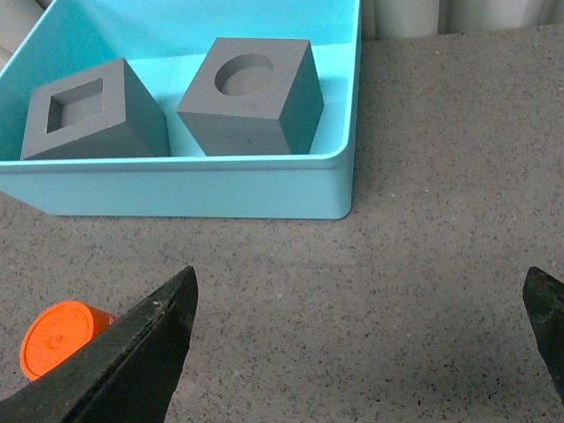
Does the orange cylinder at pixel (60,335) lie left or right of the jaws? left
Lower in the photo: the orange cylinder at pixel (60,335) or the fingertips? the orange cylinder at pixel (60,335)
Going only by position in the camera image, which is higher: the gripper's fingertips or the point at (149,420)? the gripper's fingertips
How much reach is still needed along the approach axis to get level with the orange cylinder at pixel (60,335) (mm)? 80
